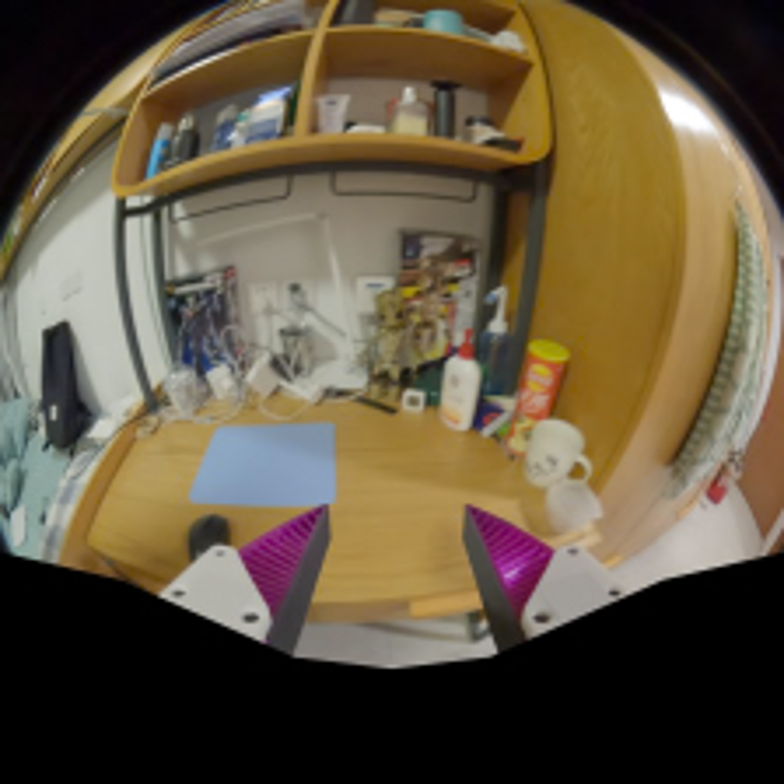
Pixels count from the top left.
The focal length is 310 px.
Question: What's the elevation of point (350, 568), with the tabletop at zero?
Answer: about 0mm

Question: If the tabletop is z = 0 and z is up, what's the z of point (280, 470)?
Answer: about 0mm

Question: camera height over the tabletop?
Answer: about 393mm

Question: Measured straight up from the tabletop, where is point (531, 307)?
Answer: about 240mm

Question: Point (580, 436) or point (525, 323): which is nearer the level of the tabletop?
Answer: point (580, 436)

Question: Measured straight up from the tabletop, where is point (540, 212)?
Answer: about 448mm

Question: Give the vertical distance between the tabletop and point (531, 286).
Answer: about 287mm

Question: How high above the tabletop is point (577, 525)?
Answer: about 25mm

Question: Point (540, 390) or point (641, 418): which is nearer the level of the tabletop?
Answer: point (540, 390)

